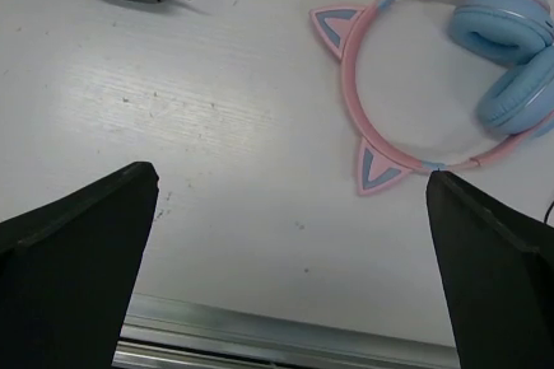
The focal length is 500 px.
required lateral move for the cat ear at x=333, y=20:
Right.
the cat ear at x=333, y=20 z distance from camera:
46.1 centimeters.
